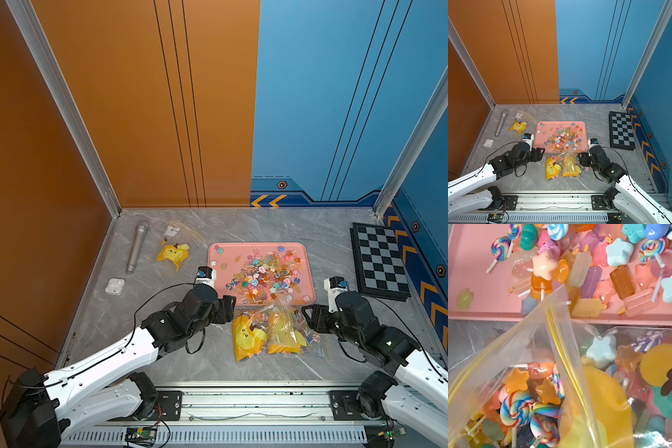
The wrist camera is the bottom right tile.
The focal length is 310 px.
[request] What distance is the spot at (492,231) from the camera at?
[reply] 0.373m
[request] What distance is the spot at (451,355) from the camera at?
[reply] 0.377m
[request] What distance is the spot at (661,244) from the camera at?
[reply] 0.221m
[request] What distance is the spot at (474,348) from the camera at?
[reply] 0.356m
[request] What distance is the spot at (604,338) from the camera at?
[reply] 0.233m
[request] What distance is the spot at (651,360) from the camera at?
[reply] 0.193m
